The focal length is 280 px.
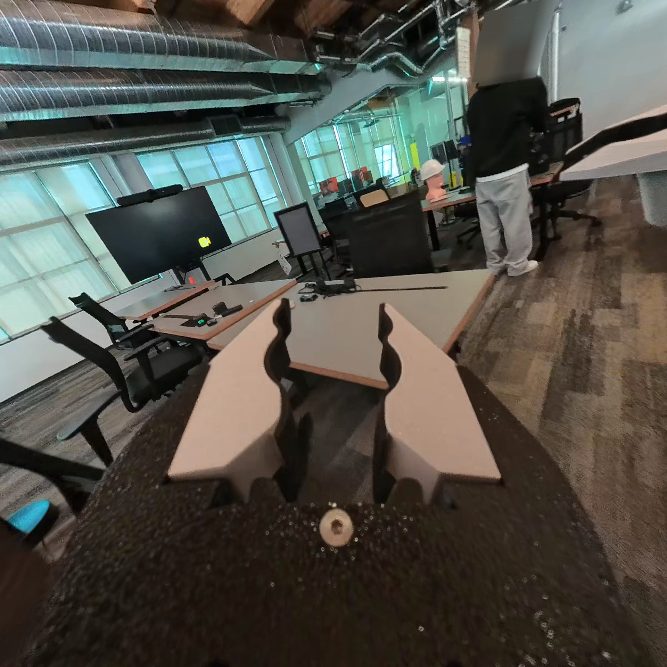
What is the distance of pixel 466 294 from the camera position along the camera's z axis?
1029 mm

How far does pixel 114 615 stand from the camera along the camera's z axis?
40mm

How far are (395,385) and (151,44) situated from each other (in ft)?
13.93

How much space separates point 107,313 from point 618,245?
14.882 feet

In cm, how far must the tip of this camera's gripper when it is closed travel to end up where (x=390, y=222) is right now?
160.0

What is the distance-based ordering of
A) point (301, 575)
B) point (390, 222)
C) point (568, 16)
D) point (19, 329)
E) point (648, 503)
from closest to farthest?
point (301, 575)
point (648, 503)
point (390, 222)
point (19, 329)
point (568, 16)

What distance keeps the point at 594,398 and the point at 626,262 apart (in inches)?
60.74

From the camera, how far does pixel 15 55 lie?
7.259ft

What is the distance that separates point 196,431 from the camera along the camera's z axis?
7.1cm

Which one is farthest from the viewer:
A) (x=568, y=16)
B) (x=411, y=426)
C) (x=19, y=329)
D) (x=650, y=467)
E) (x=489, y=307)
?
(x=568, y=16)

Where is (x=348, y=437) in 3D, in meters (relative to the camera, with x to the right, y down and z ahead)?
(0.079, 0.559, 1.504)

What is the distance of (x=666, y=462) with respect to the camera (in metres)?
0.95

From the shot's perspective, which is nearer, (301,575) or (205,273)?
(301,575)

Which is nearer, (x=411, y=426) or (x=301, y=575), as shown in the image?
(x=301, y=575)

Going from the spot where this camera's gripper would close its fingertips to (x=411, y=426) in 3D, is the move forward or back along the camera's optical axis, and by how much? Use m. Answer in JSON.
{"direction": "back", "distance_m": 0.080}

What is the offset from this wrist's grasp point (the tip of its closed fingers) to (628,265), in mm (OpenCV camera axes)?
(2130, -473, 1870)

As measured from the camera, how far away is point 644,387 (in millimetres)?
1206

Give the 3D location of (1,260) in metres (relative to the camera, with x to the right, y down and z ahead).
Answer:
(-4.801, -1.054, 4.052)

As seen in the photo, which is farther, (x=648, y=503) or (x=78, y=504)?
(x=78, y=504)

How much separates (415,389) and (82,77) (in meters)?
4.67

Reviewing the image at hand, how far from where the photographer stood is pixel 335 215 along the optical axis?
3037 mm

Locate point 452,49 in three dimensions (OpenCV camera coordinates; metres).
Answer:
(2.012, -4.817, 4.747)

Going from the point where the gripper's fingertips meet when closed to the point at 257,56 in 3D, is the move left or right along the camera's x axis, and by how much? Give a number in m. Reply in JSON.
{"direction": "left", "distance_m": 0.967}

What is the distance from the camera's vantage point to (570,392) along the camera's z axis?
4.264 feet

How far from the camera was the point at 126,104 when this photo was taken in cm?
325.0

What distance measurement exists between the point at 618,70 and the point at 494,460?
25.445 ft

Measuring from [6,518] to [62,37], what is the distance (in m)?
3.66
